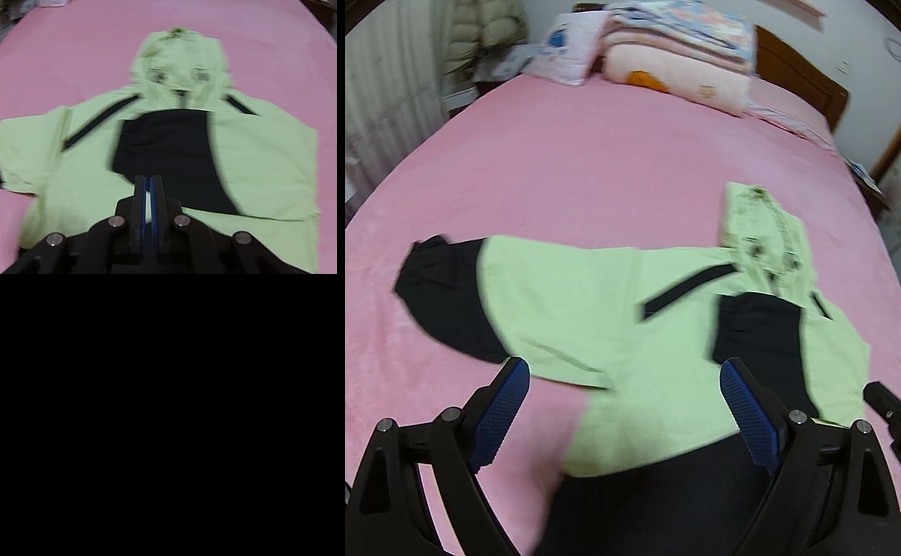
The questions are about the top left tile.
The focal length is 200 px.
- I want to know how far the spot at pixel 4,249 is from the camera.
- Depth: 25.5 cm.
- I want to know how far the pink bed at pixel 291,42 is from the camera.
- Depth: 54.7 cm.
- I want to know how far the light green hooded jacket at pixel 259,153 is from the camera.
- Depth: 35.4 cm.
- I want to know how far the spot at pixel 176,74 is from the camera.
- Depth: 44.4 cm.
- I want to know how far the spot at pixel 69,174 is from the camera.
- Depth: 34.0 cm.
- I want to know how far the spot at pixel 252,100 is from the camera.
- Depth: 41.1 cm.
